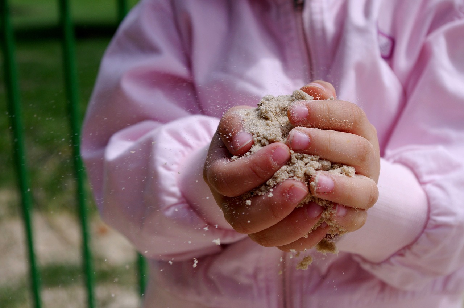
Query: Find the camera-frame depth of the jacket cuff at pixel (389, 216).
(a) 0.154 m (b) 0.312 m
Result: b
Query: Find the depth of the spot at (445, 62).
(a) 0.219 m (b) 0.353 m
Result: b
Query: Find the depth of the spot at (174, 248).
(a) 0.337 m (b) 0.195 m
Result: a
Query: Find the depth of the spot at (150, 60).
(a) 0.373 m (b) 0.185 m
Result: a
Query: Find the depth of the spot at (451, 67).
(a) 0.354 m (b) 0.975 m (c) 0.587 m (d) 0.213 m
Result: a
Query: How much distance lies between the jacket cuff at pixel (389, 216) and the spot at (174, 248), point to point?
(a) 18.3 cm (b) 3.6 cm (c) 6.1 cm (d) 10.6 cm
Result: d
